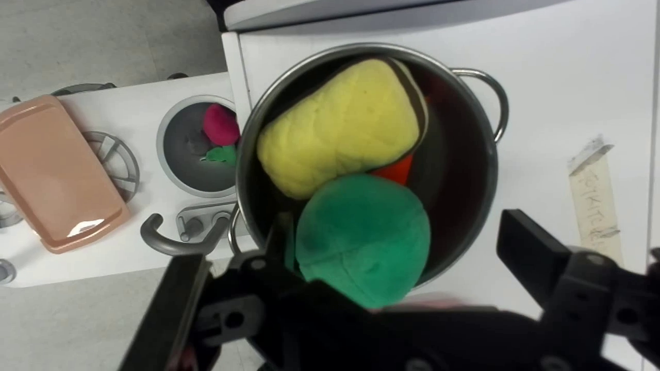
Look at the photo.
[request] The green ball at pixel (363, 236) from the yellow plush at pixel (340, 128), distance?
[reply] Approximately 5.0 cm.
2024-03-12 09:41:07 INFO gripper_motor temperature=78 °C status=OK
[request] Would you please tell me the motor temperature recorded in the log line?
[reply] 78 °C
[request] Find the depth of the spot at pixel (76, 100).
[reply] Approximately 57.3 cm.
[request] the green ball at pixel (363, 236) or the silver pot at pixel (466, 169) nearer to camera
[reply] The green ball.
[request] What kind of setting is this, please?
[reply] It looks like a white toy kitchen with a sink and stove burners.
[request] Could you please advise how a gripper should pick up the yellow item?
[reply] Grip it gently around its sides, since it looks soft, and lift it straight up.
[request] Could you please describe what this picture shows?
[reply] A robot gripper is positioned over a metal pot holding soft yellow, green and red-orange items, beside a white toy kitchen with a small sink and a pinkish tray.
